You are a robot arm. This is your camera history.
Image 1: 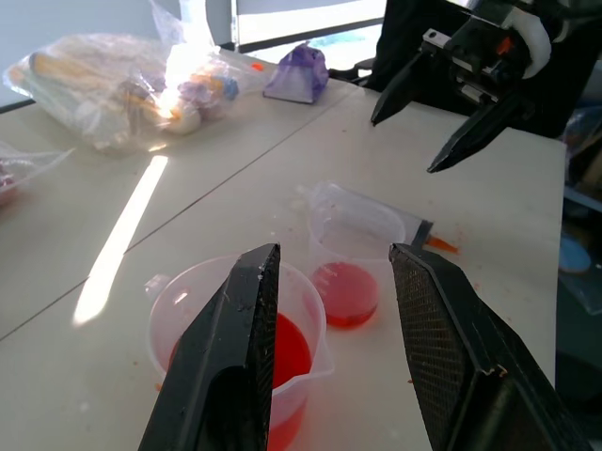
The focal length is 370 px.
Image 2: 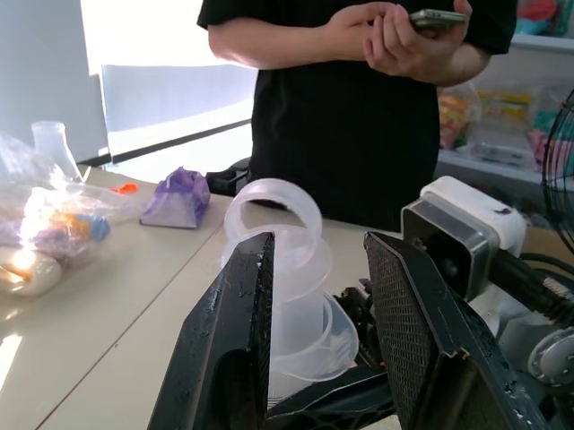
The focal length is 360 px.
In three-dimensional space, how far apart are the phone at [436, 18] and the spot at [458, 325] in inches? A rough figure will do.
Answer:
roughly 18 in
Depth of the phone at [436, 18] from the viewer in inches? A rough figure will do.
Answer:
roughly 16 in
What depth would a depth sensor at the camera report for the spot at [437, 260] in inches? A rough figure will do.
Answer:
roughly 6 in
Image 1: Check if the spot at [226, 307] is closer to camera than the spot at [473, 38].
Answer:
yes
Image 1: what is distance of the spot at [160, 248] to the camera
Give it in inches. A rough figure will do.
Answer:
roughly 15 in
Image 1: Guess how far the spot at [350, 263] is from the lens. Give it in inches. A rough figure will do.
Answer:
roughly 12 in
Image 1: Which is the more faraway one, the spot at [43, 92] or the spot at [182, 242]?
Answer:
the spot at [43, 92]
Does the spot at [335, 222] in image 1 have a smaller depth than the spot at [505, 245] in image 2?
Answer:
no
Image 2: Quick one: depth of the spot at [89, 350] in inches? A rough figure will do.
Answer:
roughly 14 in
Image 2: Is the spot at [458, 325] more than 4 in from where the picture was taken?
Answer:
no
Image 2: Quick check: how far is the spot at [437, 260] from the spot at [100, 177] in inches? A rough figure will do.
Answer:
roughly 28 in
